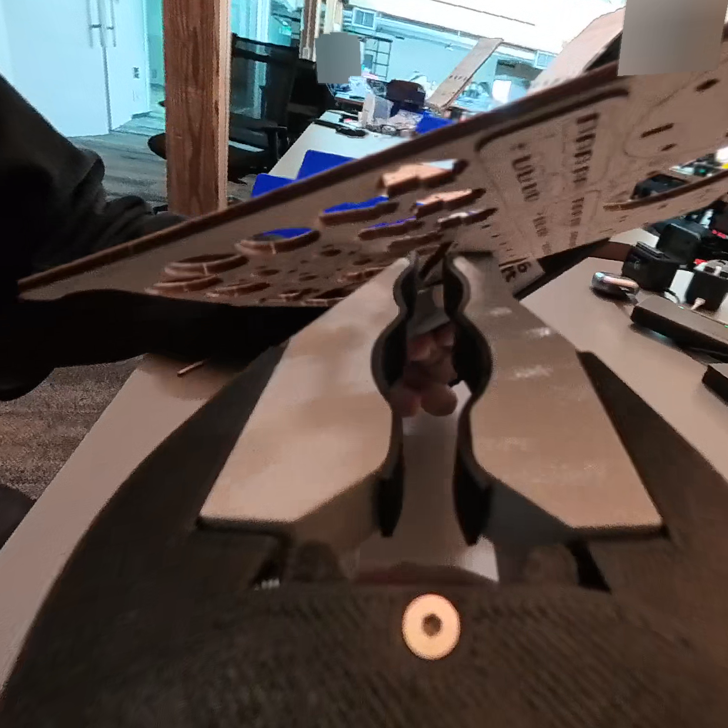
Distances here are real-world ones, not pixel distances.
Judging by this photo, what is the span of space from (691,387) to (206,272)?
451mm

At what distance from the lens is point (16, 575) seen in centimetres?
22.3

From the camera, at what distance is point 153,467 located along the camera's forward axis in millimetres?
79

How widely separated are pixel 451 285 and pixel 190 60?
1.89 m

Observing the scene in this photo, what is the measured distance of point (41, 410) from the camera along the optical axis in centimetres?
138.5

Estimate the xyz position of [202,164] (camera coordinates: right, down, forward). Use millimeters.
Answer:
(-584, -750, 1775)

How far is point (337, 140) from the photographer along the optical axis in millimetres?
1351

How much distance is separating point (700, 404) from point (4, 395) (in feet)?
1.81

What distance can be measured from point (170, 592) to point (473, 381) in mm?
66

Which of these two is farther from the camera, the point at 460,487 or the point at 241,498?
the point at 460,487

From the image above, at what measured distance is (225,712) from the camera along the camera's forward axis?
0.05 meters

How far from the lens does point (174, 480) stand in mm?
77

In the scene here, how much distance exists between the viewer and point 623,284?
1.861 ft

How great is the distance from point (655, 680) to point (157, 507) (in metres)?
0.06

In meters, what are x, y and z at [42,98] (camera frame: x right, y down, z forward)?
(-2.527, -2.151, 3.945)

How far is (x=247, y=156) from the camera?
7.742 feet

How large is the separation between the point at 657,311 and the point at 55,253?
561 mm

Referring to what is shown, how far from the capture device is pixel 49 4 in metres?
3.75

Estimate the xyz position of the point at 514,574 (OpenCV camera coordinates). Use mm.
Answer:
(25, 33, 78)
